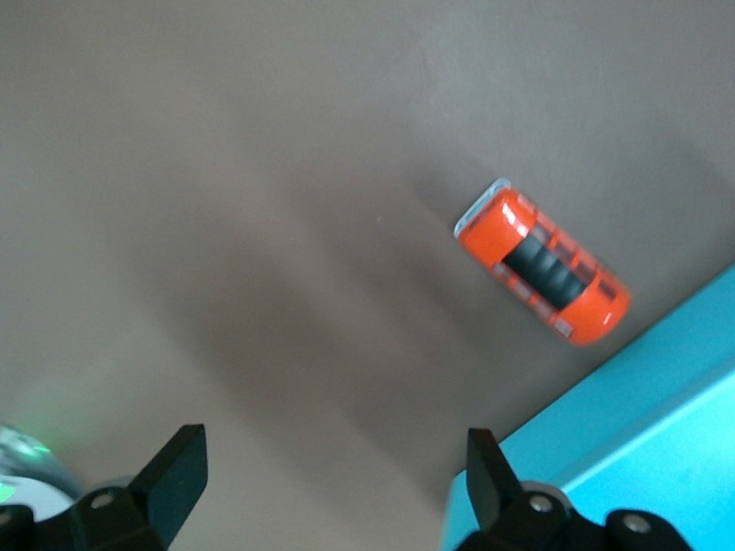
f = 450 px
distance from camera to the spot at (387, 411) (centimetres) ... 38.8
blue box position in the image ... (650, 431)
